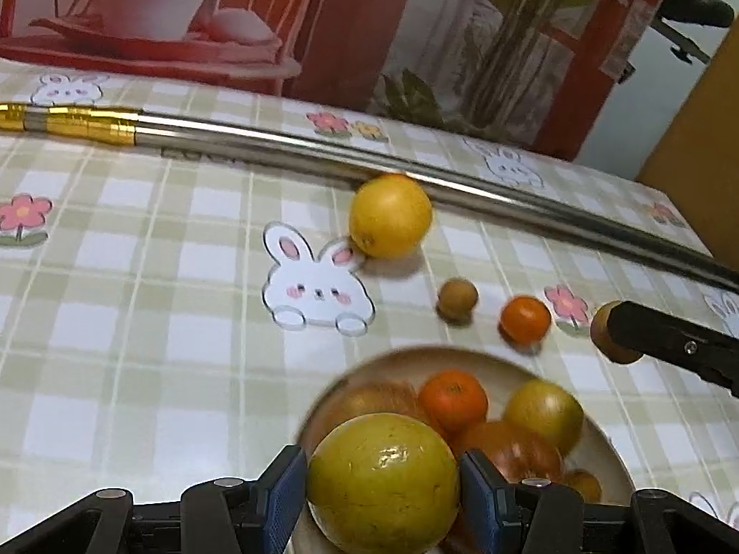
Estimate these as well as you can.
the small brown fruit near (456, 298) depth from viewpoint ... 34.9 centimeters
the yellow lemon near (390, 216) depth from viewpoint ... 34.3 centimeters
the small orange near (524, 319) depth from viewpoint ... 35.0 centimeters
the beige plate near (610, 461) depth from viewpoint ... 28.5 centimeters
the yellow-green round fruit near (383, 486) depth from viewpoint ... 13.1 centimeters
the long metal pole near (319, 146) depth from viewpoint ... 40.4 centimeters
